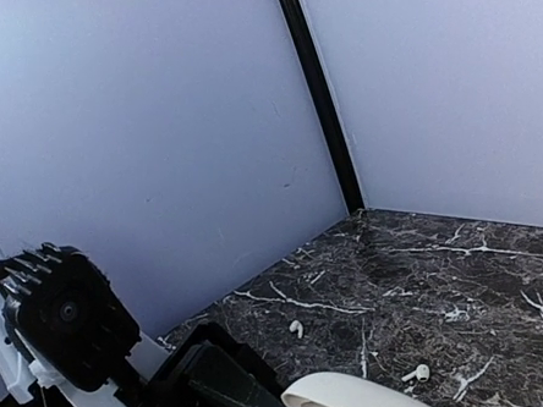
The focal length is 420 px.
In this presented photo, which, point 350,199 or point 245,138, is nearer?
point 245,138

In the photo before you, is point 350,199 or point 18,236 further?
point 350,199

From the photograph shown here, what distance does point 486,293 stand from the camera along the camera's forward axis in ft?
1.58

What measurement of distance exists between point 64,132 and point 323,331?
51.3 centimetres

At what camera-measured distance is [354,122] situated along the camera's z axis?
2.884 feet

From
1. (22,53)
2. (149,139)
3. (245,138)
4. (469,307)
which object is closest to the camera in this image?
(469,307)

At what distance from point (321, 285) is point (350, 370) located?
22.3 centimetres

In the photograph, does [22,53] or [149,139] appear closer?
[22,53]

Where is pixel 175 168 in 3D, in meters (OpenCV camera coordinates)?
(-0.174, -0.065, 0.747)

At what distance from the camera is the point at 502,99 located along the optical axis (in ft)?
1.90

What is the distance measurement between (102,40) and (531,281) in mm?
762

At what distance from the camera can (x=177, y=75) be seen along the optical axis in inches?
29.05

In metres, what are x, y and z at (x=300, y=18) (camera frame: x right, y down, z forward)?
(0.058, -0.399, 0.847)

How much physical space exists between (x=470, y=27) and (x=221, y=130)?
1.579 feet

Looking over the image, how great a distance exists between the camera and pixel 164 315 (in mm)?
744

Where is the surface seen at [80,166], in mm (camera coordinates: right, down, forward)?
(-320, -63, 652)

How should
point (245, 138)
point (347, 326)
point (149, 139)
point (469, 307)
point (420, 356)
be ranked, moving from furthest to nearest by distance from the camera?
point (245, 138)
point (149, 139)
point (347, 326)
point (469, 307)
point (420, 356)

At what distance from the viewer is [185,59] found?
743 millimetres

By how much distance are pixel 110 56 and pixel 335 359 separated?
600mm

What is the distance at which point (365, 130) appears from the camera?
2.830ft

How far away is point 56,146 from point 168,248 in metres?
0.27

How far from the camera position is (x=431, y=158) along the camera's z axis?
747 millimetres

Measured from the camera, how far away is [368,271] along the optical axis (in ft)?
2.13
